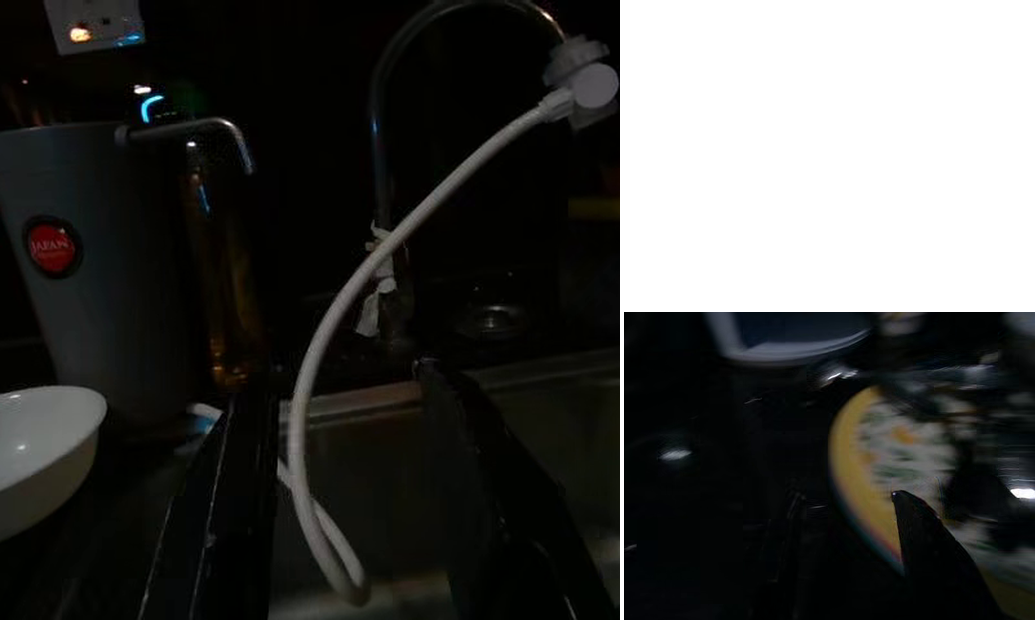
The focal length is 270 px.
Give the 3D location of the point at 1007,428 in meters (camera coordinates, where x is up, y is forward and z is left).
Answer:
(0.023, 0.161, -0.106)

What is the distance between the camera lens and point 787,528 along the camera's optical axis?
0.083 meters

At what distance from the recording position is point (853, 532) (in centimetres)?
14.5

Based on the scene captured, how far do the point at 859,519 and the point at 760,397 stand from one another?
0.617 feet

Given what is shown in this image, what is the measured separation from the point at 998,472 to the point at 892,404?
0.304 ft

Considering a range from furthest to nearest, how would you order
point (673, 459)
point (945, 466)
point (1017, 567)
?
point (673, 459), point (945, 466), point (1017, 567)

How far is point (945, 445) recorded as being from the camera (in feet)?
0.551

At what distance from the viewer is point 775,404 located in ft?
0.867

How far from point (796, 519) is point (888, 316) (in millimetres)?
370

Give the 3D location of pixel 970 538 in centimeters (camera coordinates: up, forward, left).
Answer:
(-3.1, 11.5, -6.0)

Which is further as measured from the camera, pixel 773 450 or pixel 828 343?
pixel 828 343

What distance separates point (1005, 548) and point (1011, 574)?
1.2cm

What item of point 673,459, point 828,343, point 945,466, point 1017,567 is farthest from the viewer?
point 828,343

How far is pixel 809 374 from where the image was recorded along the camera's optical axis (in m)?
0.305

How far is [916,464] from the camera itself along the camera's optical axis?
6.31 inches

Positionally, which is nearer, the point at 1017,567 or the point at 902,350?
the point at 1017,567

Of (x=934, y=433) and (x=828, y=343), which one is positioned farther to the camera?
(x=828, y=343)

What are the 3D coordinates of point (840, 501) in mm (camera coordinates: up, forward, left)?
(-21, 159, -7)

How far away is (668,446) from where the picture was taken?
0.751 feet

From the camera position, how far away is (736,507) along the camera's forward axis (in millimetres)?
164

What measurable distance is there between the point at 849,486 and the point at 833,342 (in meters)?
0.243

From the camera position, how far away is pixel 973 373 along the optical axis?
20.6 centimetres

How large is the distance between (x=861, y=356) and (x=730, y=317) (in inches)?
6.32
